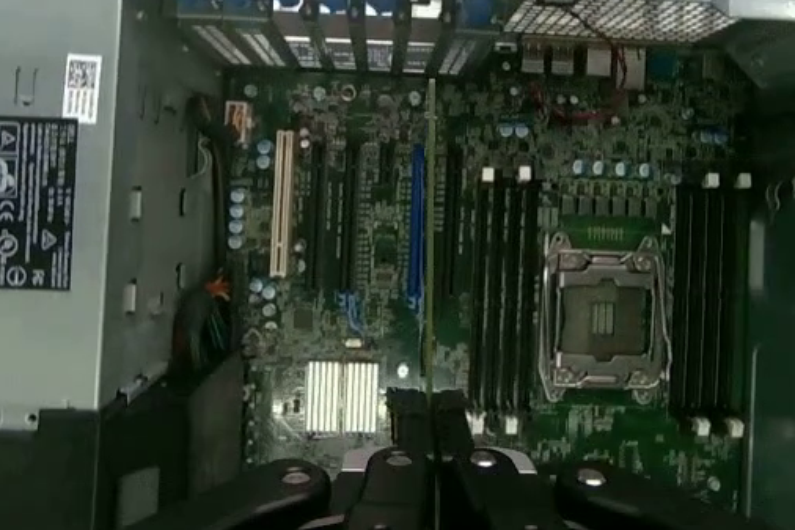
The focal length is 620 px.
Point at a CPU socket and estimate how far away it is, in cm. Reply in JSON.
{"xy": [604, 334], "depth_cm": 37.5}
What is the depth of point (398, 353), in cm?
37.4
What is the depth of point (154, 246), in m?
0.280
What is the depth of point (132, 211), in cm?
25.2
